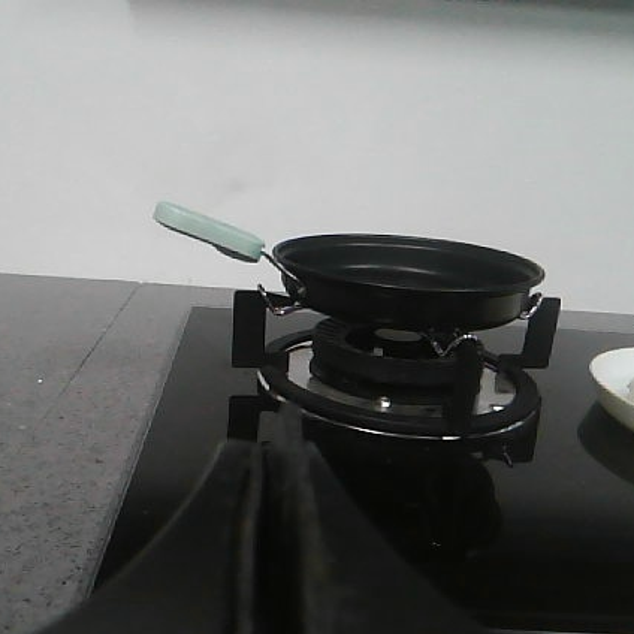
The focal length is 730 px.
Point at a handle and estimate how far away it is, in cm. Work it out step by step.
Position in the image: (229, 239)
Opposite edges: (156, 209), (261, 253)
Span in the image = sqrt((261 - 156)^2 + (253 - 209)^2) = 114 px
Physical span ≈ 6.1 cm
Distance = focal length * physical span / span in the image = 730 * 6.1 / 114 = 39.1 cm
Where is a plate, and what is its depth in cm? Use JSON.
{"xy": [618, 367], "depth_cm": 48.8}
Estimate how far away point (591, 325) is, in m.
0.706
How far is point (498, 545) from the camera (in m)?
0.309
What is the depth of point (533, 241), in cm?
73.4
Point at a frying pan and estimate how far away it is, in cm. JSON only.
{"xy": [358, 283], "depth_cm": 39.6}
